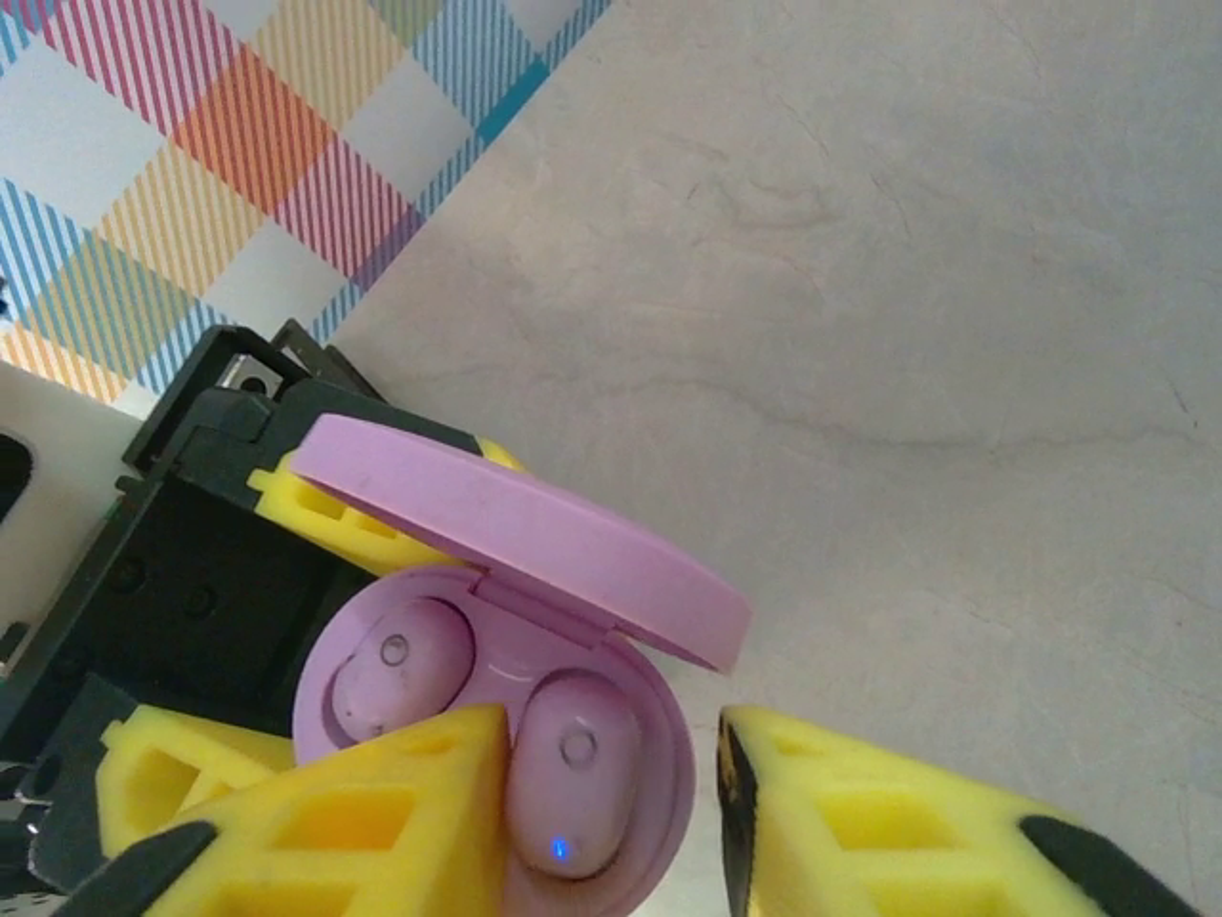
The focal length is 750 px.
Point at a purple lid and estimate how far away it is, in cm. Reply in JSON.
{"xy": [545, 543], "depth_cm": 7.1}
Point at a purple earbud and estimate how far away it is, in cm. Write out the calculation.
Location: (569, 791)
Edge pixels: (510, 765), (634, 786)
Span in pixels = sqrt((634 - 510)**2 + (786 - 765)**2) = 126 px
Real span ~ 1.5 cm
Depth = focal length * real span / span in pixels = 750 * 1.5 / 126 = 8.9 cm
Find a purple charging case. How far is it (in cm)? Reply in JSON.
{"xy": [562, 581], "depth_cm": 7.0}
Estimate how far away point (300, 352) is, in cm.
55.3
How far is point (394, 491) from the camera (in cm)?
7.6
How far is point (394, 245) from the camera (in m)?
0.677
